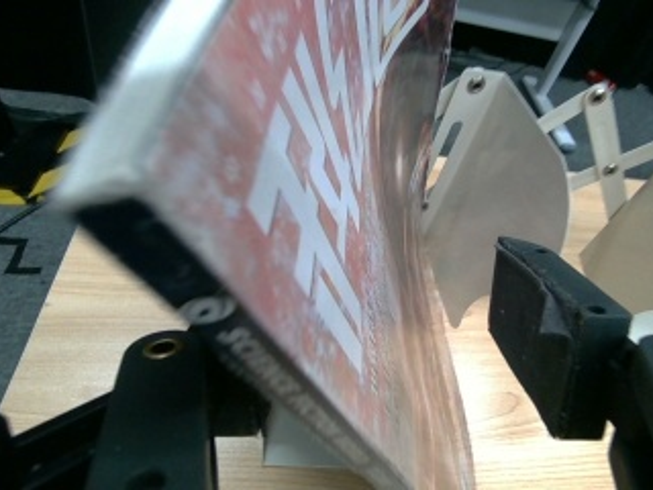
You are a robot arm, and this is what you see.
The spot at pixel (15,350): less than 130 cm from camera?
Yes

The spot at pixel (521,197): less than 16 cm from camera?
No

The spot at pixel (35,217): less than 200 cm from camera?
Yes

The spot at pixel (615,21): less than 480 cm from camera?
Yes

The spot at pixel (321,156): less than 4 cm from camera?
No

